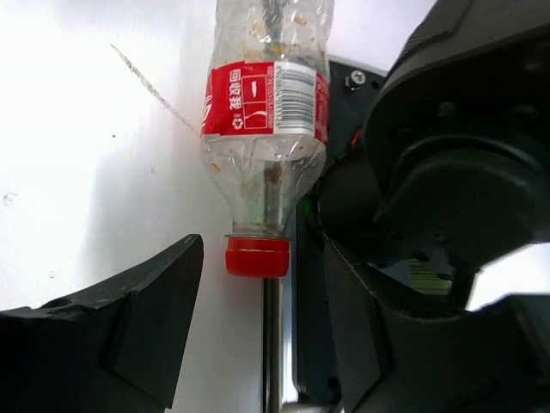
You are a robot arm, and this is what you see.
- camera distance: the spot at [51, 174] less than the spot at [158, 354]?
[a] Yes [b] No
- [b] No
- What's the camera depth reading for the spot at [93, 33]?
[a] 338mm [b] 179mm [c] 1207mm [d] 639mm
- [b] 179mm
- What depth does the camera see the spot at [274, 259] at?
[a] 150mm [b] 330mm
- [a] 150mm
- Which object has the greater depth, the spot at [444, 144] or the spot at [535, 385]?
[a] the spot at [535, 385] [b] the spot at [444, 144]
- [b] the spot at [444, 144]
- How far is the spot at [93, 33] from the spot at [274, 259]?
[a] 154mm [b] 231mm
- [a] 154mm
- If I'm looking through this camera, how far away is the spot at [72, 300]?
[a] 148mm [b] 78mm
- [b] 78mm
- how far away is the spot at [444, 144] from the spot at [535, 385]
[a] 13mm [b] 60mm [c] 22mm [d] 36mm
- [b] 60mm
